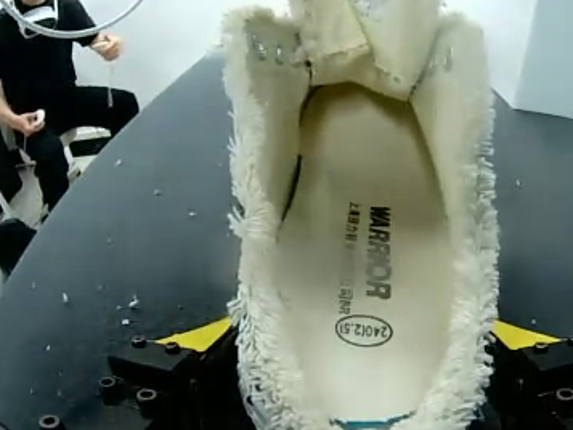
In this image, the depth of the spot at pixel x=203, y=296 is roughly 5 in.
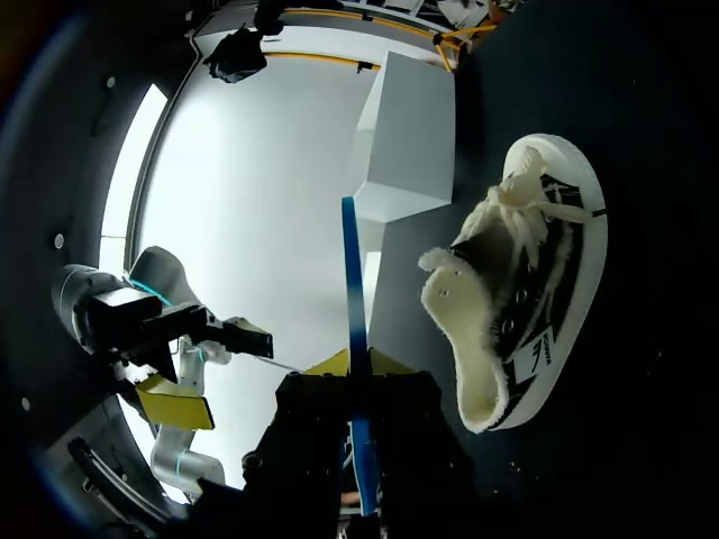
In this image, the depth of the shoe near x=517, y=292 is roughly 4 in.
